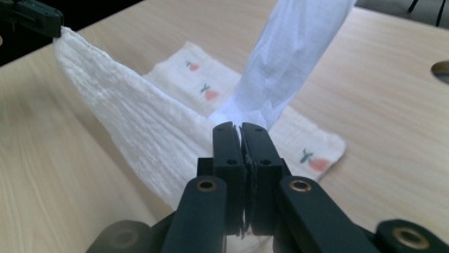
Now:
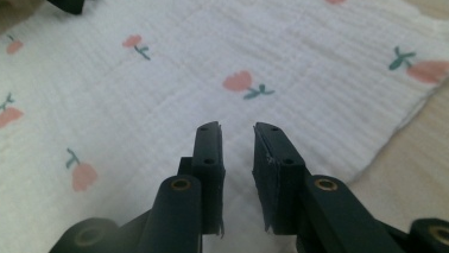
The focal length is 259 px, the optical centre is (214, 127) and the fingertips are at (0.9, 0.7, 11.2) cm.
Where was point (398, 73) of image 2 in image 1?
[304, 165]
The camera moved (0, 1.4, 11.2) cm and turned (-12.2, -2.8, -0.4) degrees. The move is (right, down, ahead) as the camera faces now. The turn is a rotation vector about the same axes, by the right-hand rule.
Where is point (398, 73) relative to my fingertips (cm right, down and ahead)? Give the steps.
Match in image 1: (304, 165)
Lens distortion: small
With the camera's turn undone = (304, 165) rotated by (12.2, 2.8, 0.4) degrees = (318, 110)
Parallax in x = 318 − 398 = -80 px
Pixels from centre = 318 − 214 = 104 px
Depth = (focal length × move right − pixels from centre × move ahead) ÷ parallax = (259 × 0 − 104 × 11.2) ÷ (-80) = (0 − 1164.8) ÷ (-80) = -1164.8 ÷ (-80) = 14.6 cm
Right of the camera = (x − centre x) × depth ÷ focal length = (398 − 214) × 14.6 ÷ 259 = 10.4 cm
Down from the camera = (y − centre y) × depth ÷ focal length = (73 − 127) × 14.6 ÷ 259 = -3.0 cm
From the fingertips = (right, down, depth) − fingertips = (10.4, -3.0, 14.6) − (0.9, 0.7, 11.2) = (9.5, -3.7, 3.4) cm
Between the fingers? no
